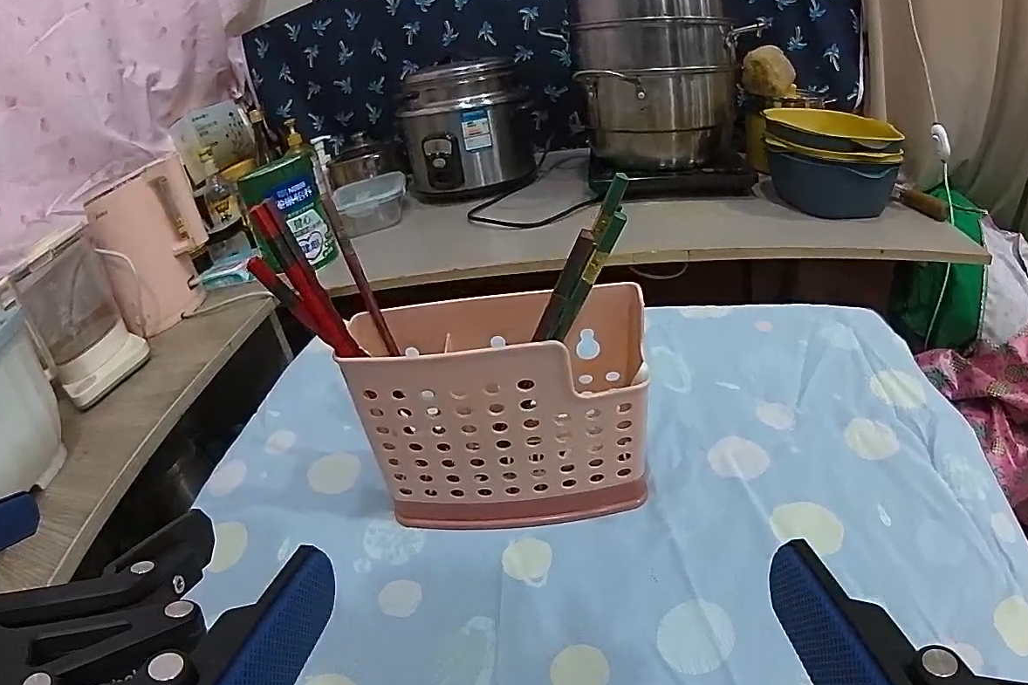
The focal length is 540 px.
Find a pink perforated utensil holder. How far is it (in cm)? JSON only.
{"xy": [489, 425], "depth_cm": 32.1}
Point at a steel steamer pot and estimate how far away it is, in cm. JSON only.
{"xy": [654, 44], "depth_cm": 67.2}
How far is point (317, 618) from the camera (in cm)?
10.3
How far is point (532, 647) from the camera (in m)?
0.30
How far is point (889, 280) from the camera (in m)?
0.76
